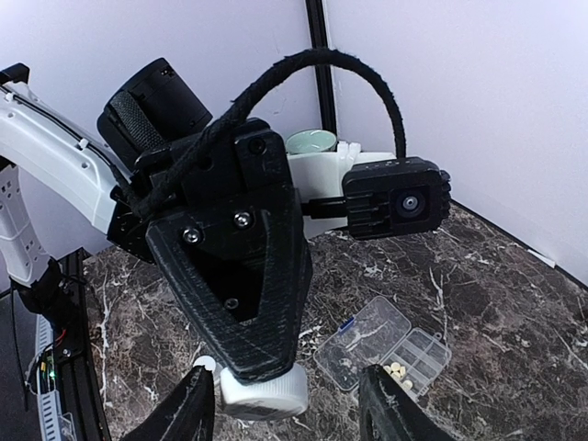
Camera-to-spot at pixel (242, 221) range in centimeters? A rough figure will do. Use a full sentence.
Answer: The spot at pixel (242, 221) has a depth from the camera of 12 cm.
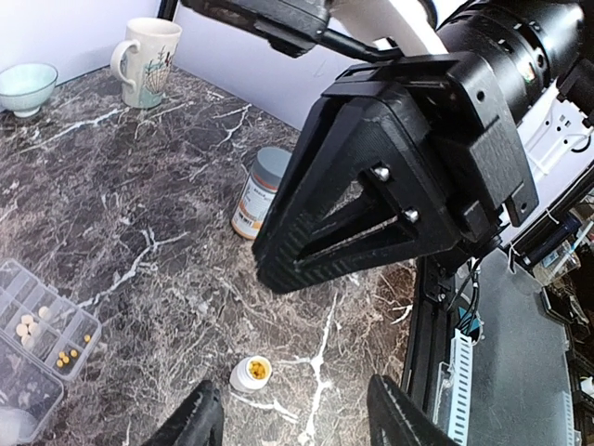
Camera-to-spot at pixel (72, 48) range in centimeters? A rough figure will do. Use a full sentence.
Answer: The spot at pixel (72, 48) has a depth from the camera of 44 cm.
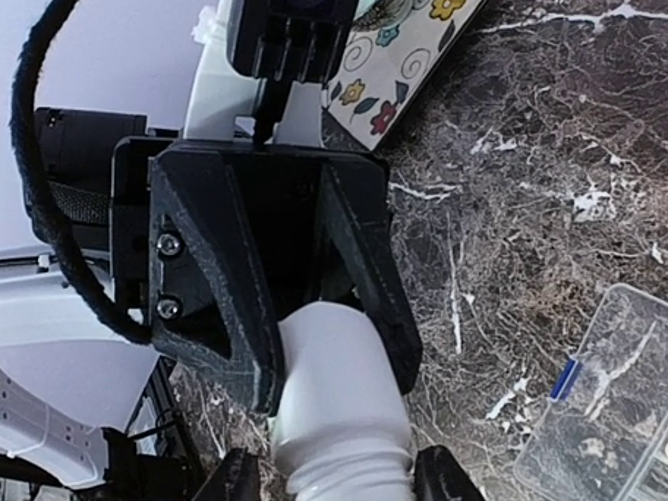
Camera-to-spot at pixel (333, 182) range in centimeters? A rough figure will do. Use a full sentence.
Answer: The spot at pixel (333, 182) has a depth from the camera of 15 cm.
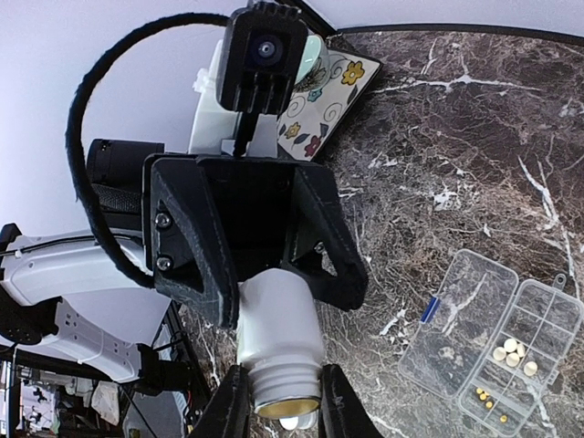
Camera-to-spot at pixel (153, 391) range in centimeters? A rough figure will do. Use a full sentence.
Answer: The spot at pixel (153, 391) has a depth from the camera of 48 cm.
